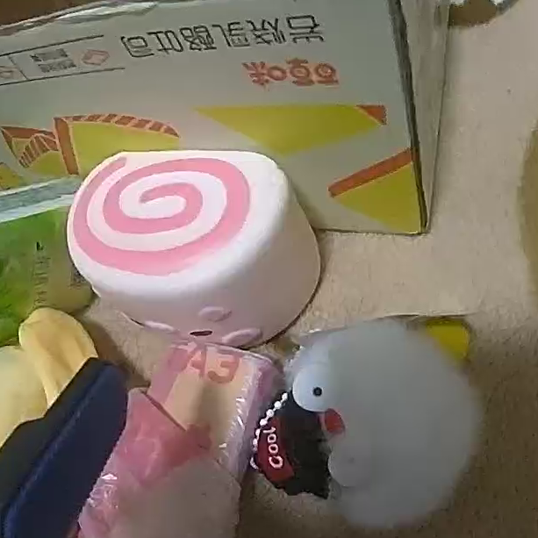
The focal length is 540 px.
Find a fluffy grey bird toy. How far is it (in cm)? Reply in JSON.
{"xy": [387, 420], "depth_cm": 12.9}
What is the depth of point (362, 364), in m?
0.136
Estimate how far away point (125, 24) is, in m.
0.129
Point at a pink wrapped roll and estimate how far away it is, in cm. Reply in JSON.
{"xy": [159, 508], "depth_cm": 13.5}
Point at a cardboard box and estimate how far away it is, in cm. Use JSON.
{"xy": [255, 87], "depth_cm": 14.4}
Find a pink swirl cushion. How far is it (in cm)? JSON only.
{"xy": [194, 236], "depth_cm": 15.3}
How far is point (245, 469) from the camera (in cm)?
14.8
